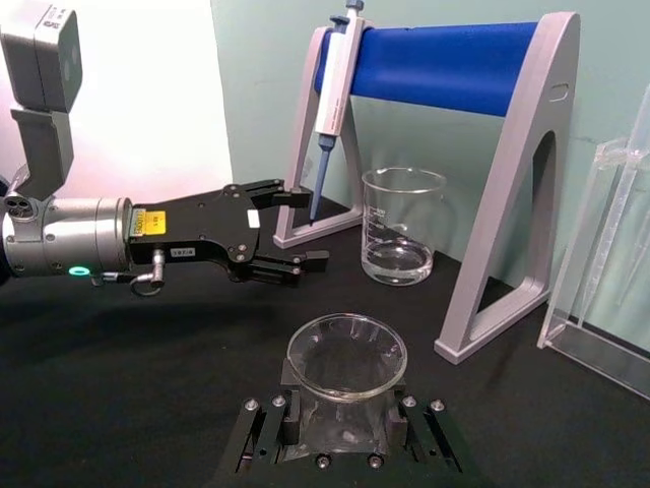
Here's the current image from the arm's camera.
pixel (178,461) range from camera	10.8 in
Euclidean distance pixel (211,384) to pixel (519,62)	13.9 in
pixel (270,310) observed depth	16.7 in
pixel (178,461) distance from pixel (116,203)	7.4 in
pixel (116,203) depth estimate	11.5 in
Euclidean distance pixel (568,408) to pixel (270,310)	11.0 in
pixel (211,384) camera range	13.2 in
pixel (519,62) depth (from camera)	11.7 in
